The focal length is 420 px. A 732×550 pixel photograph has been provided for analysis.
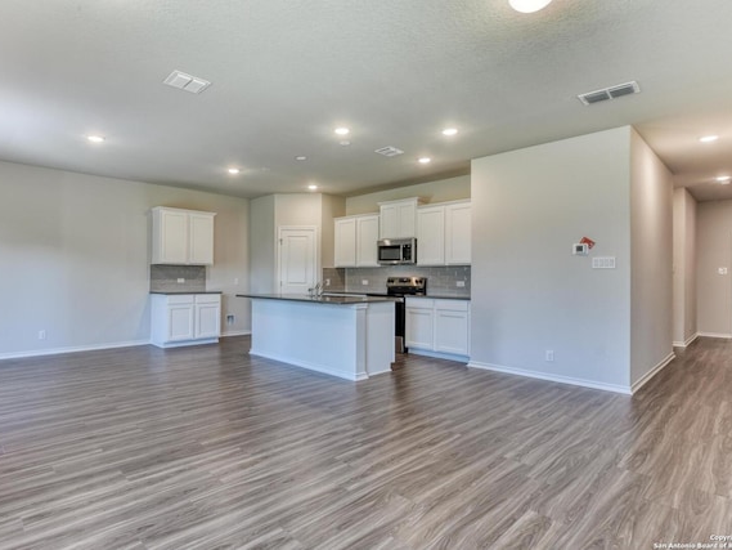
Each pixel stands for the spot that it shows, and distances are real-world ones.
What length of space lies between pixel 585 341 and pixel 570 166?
1.95 m

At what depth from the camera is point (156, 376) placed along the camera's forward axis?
4892mm

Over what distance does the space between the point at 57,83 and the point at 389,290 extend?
5334 millimetres

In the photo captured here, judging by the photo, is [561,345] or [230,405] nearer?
[230,405]

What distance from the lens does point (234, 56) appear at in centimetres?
297

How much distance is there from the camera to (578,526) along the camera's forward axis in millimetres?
2086

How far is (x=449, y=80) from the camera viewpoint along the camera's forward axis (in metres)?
3.39

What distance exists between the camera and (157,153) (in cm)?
540

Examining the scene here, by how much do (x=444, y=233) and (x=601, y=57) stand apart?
3.49m

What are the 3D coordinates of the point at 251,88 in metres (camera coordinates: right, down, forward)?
(-0.97, -1.57, 3.51)

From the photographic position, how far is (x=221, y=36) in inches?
107

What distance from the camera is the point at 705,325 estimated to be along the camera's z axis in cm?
889

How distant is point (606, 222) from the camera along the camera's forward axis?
455cm

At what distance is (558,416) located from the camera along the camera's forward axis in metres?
3.67

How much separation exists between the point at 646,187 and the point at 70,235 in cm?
796

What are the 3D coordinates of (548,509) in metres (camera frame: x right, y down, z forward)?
(0.95, 1.22, 2.23)

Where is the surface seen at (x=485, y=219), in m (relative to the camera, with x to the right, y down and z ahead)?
(1.54, -0.72, 5.50)

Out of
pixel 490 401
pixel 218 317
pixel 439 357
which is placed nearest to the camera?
pixel 490 401

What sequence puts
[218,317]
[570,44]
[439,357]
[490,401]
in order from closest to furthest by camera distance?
[570,44] < [490,401] < [439,357] < [218,317]

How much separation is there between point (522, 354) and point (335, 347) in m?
2.27

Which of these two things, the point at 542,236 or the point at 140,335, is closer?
the point at 542,236

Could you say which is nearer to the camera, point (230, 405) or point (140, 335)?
point (230, 405)

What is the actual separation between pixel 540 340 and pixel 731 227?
21.4 feet
